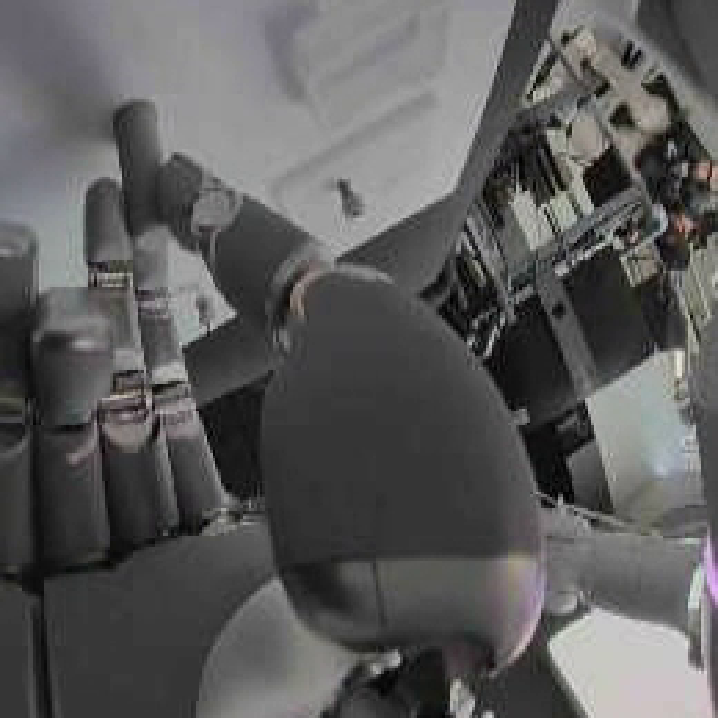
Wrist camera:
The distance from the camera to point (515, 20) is 18.2 cm.
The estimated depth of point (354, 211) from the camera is 22.9 cm.
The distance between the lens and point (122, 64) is 8.8 cm.
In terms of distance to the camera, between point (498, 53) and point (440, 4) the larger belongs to point (498, 53).
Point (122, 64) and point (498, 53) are 21.6 cm apart.
